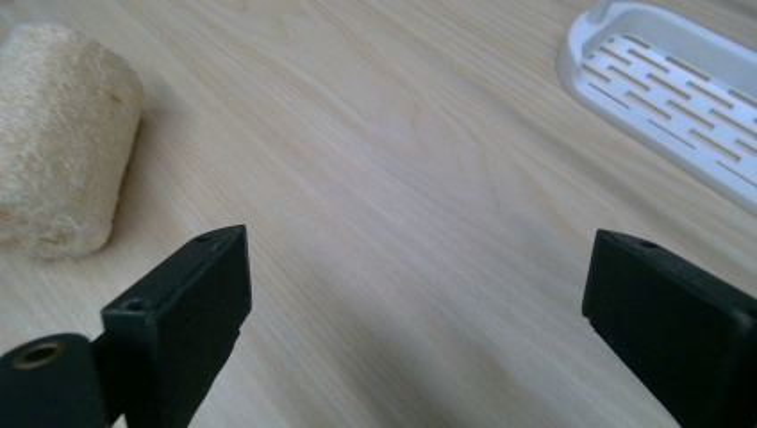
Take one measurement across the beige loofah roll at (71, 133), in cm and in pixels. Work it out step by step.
Physical size ≈ 8.5 cm
Opposite edges: (71, 32), (71, 255)
Size in the image = 255 − 32 = 223 px
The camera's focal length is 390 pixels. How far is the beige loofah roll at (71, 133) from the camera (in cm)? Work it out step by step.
Depth = focal length × physical size ÷ size in the image = 390 × 8.5 ÷ 223 = 14.9 cm
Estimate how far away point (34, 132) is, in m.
0.12
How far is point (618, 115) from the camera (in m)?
0.17
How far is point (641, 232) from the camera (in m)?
0.15
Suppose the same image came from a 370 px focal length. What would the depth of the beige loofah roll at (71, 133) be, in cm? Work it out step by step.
Depth = focal length × physical size ÷ size in the image = 370 × 8.5 ÷ 223 = 14.1 cm
